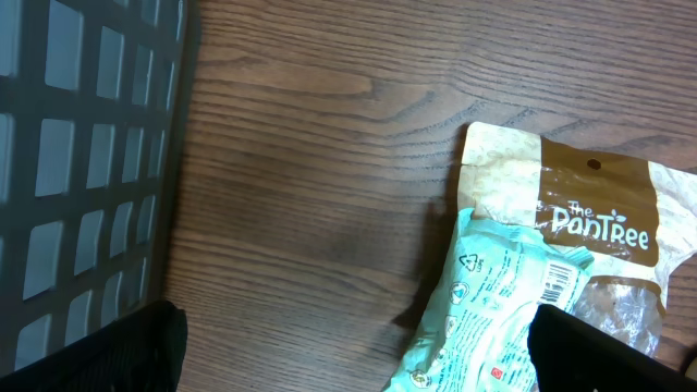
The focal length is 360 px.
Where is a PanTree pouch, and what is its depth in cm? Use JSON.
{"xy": [606, 201], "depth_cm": 19.5}
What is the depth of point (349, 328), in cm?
24.5
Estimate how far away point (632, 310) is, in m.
0.20
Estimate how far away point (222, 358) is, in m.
0.26
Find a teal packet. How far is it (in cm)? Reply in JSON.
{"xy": [506, 276], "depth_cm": 18.0}
